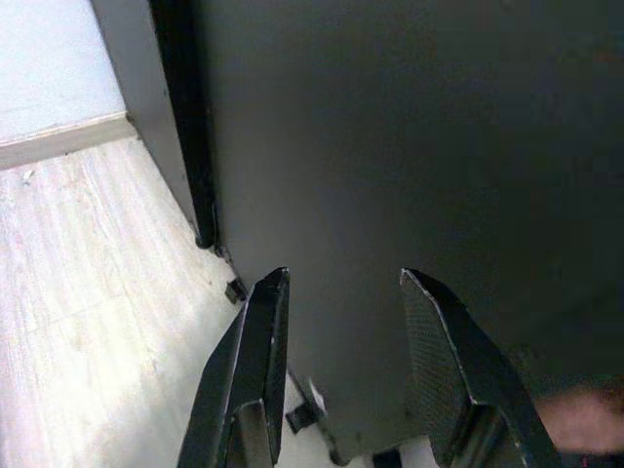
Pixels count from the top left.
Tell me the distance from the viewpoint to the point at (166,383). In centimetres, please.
Close to 75.4 centimetres.
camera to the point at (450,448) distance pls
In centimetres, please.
7.7 centimetres, roughly.
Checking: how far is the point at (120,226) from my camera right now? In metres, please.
It's 0.940 metres away.
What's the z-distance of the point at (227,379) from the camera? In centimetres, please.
About 7.1 centimetres from the camera.
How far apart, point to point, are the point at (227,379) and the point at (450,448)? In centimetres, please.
Just about 4.5 centimetres.
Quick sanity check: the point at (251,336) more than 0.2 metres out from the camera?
Nope.
